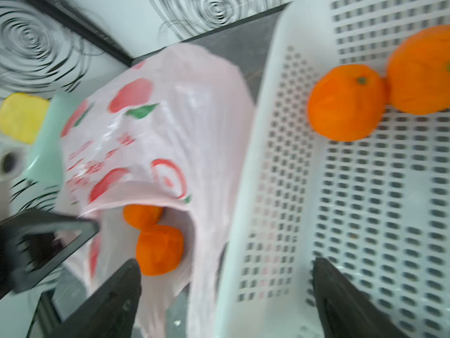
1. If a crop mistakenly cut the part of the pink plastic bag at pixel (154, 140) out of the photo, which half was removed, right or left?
Left.
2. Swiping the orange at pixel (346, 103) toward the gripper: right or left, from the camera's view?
Left.
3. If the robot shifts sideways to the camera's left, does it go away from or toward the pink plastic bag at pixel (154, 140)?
Toward.
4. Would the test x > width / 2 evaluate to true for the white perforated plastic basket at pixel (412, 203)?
Yes.
